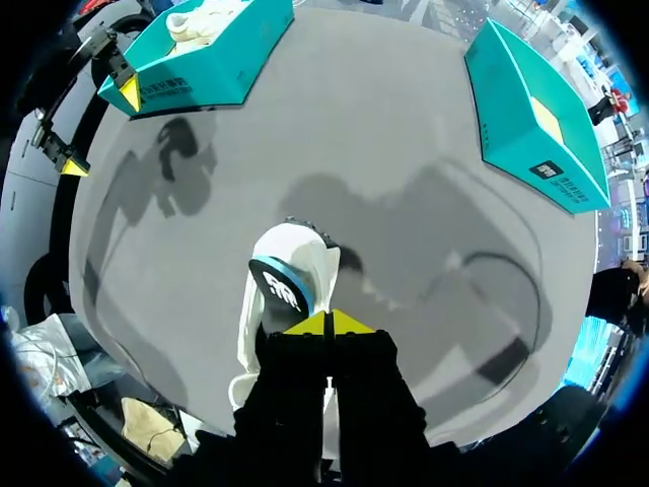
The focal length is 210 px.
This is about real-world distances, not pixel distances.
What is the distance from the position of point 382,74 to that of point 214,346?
0.526 m

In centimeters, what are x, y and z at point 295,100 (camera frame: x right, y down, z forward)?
(-5.3, -20.9, 29.0)

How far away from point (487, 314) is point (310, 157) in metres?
0.368

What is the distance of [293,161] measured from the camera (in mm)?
284

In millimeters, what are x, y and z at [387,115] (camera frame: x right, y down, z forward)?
(89, -182, 286)

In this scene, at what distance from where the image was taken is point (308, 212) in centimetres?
27.9

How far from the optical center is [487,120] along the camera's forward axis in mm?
252

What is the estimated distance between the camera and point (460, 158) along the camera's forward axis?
279 millimetres

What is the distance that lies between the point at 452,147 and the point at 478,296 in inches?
9.33

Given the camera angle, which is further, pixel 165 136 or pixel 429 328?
pixel 165 136

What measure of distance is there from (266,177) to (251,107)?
0.440 ft

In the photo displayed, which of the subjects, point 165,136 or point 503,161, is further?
point 165,136

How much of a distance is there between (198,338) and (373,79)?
51.3 cm

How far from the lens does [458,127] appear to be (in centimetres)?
28.2

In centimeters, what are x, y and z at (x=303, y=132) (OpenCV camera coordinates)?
(-3.7, -14.7, 28.6)

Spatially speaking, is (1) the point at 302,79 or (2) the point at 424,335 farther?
(1) the point at 302,79

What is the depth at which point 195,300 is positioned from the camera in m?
0.272

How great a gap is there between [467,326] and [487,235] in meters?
0.145

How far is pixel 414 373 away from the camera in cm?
26.0

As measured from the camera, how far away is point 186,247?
0.278 m

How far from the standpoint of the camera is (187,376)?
25.9 centimetres
